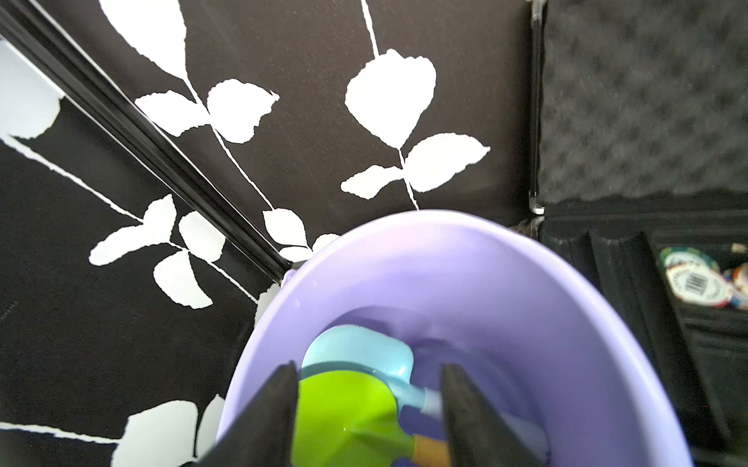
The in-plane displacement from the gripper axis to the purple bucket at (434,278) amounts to 6 centimeters right and 5 centimeters down.
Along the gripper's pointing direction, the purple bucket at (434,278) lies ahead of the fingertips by 11 centimeters.
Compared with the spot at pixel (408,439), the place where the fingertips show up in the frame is higher.
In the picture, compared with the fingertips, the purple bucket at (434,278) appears higher.
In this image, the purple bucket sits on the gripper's right.
